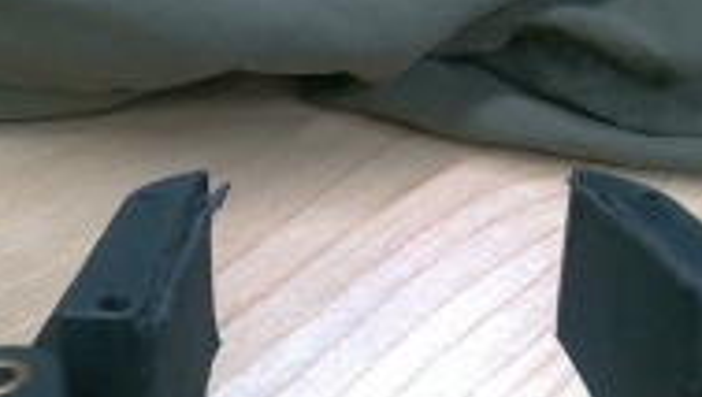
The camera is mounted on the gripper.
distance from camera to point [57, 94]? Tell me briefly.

19.7 cm, roughly.

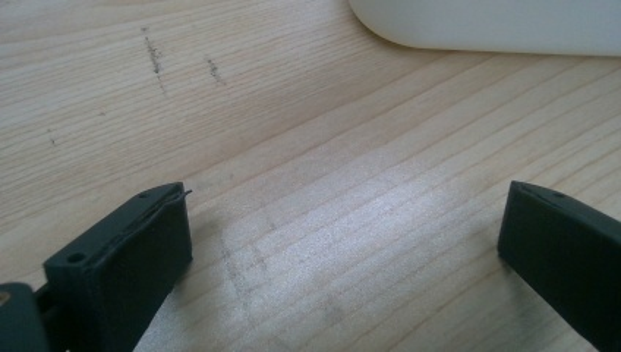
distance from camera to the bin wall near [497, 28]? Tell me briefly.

14.0 cm, roughly.

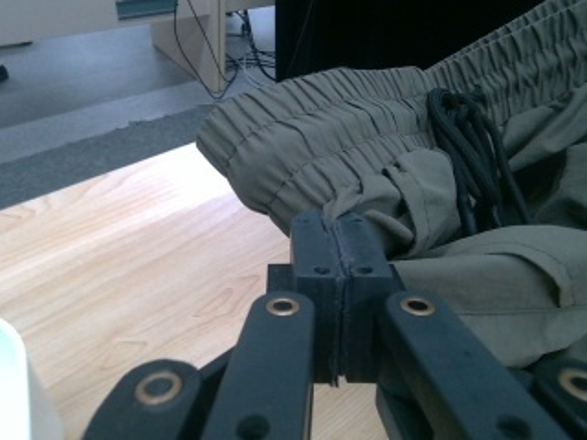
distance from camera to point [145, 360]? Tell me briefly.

26.5 cm, roughly.

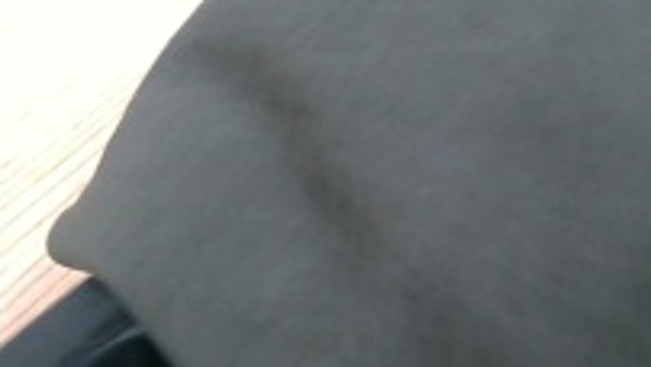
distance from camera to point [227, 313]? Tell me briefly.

8.0 cm, roughly.

